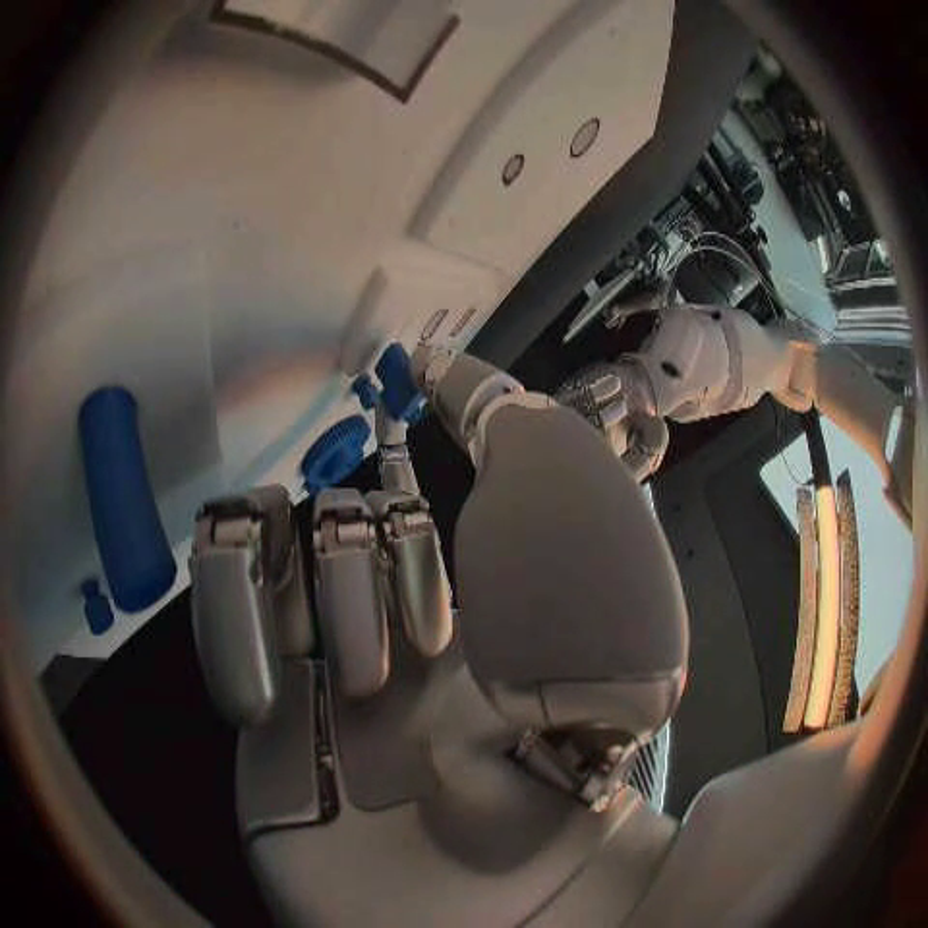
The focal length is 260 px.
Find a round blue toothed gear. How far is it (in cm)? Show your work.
Pixel: (337, 453)
Edge pixels: (305, 484), (366, 424)
Apparent span = √((366 - 305)² + (484 - 424)²) = 86 px
True span ≈ 6.2 cm
Distance = focal length × true span / apparent span = 260 × 6.2 / 86 = 18.7 cm
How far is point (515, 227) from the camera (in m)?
0.12
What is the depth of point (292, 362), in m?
0.09
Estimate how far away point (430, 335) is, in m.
0.16
